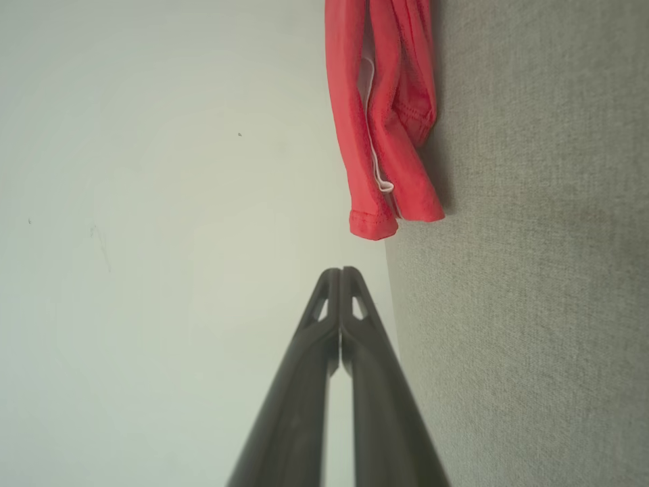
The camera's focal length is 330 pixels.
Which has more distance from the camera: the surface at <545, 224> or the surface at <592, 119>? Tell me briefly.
Probably the surface at <545, 224>.
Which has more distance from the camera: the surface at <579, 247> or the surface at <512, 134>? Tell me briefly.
Probably the surface at <512, 134>.
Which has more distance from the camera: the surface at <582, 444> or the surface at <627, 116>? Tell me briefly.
Probably the surface at <582, 444>.
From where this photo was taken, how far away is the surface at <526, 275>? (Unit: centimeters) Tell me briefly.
Estimated at 14 cm.
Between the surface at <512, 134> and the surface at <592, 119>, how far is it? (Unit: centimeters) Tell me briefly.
Around 4 cm.
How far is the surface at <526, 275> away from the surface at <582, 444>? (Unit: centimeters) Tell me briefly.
About 7 cm, straight-line.
